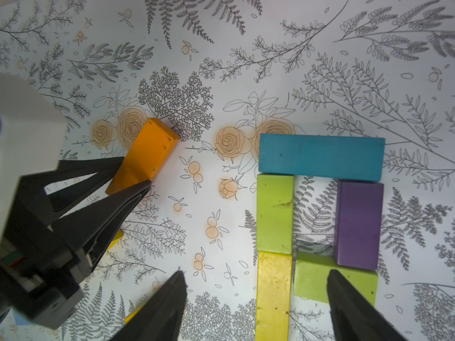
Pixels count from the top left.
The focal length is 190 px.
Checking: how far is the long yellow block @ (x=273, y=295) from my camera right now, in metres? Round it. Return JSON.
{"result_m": 0.16}
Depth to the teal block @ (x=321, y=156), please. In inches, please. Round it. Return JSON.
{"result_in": 6}
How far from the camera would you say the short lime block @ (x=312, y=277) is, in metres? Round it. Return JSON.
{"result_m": 0.15}
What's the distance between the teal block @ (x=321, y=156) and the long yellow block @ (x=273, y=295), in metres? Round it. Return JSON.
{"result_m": 0.11}
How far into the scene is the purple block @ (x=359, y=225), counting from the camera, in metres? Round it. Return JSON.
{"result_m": 0.14}
